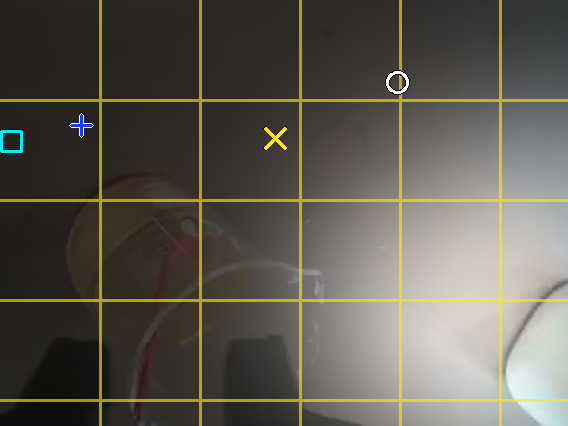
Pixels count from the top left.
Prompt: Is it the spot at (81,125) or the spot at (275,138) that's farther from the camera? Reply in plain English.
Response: Between the spot at (275,138) and the spot at (81,125), the one that lies farther from the camera is the spot at (275,138).

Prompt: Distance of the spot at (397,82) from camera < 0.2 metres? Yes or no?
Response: no

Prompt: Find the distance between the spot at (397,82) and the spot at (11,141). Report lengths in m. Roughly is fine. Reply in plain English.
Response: The spot at (397,82) and the spot at (11,141) sit about 0.20 metres from each other.

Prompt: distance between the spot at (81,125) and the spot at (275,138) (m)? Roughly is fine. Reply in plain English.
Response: Between the spot at (81,125) and the spot at (275,138), the distance is 0.10 metres.

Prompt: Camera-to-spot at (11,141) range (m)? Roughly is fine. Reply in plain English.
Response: From the lens, the spot at (11,141) is about 0.23 metres away.

